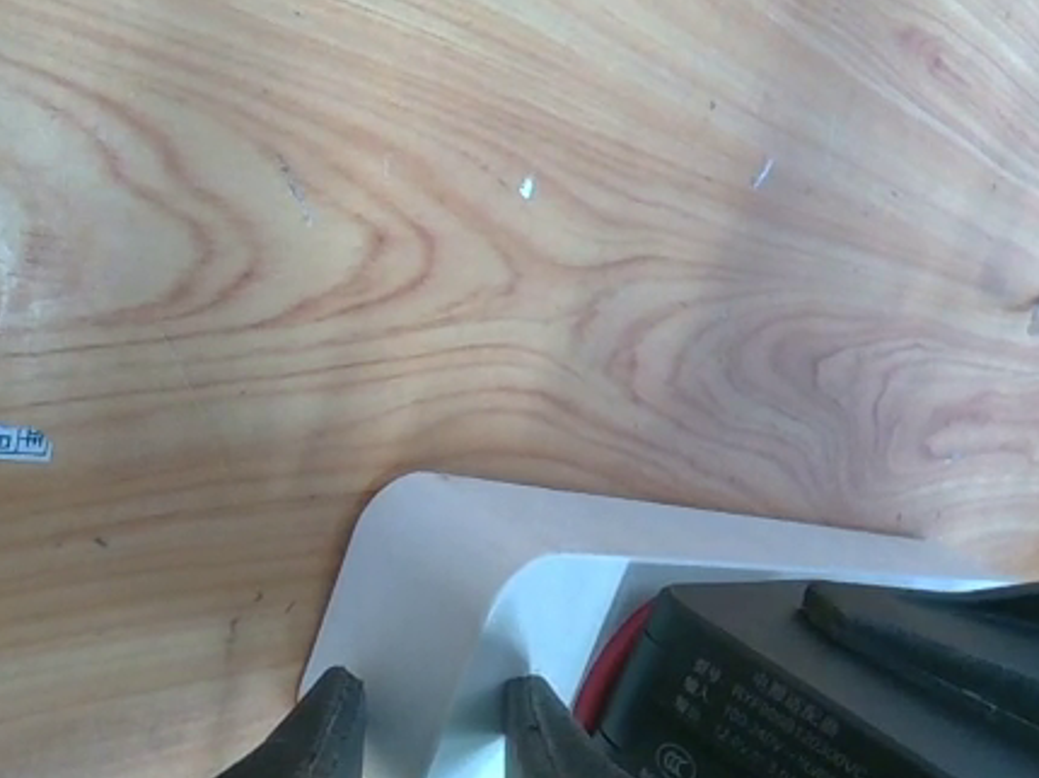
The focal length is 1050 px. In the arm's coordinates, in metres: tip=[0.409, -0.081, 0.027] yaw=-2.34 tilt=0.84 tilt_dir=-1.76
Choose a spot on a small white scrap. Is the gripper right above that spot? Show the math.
Small white scrap: pixel (18, 445)
Where the gripper would land: (434, 676)
Gap right in the image ≈ -0.047 m
Gap up in the image ≈ 0.041 m
Image right, in the arm's axes = (cos(yaw), sin(yaw)) = (cos(-2.34), sin(-2.34)) = (-0.696, -0.718)
Image up, in the arm's axes = (-sin(yaw), cos(yaw)) = (0.718, -0.696)
Move = gap right × image right + gap up × image up = -0.047 × (-0.696, -0.718) + 0.041 × (0.718, -0.696) = (0.062, 0.005) m
Target = tip + move = (0.409, -0.081) + (0.062, 0.005) = (0.471, -0.076) m
Length of the move = √(0.062² + 0.005²) = 0.062 m
Lined up (within 0.02 m)? 0.062 ≥ 0.02, so no
